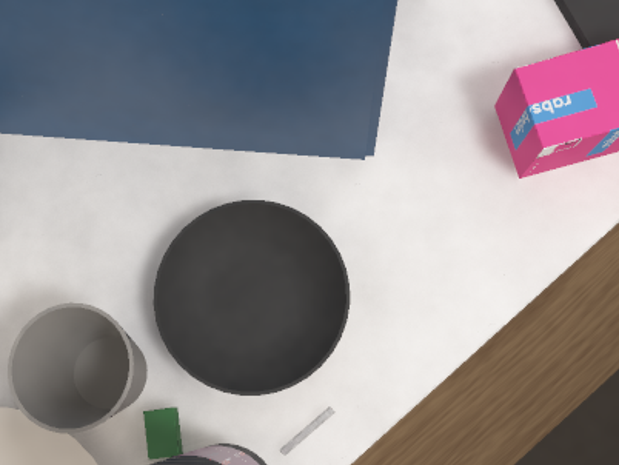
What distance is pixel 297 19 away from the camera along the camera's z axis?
0.431m

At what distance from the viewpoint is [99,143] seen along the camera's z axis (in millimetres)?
673

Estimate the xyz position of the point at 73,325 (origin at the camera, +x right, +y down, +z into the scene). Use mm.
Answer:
(-181, 71, 583)

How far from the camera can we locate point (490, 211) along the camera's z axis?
2.125ft

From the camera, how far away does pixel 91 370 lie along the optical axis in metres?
0.625

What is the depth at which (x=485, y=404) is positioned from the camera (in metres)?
1.409

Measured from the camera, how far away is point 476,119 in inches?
26.20

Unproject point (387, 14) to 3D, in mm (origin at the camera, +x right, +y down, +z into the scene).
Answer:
(41, -117, 426)

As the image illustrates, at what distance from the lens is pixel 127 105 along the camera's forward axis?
58.3 cm

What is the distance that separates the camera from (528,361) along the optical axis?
1423 mm

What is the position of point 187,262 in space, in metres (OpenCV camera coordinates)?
(-0.100, 0.024, 0.628)

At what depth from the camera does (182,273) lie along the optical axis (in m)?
0.626
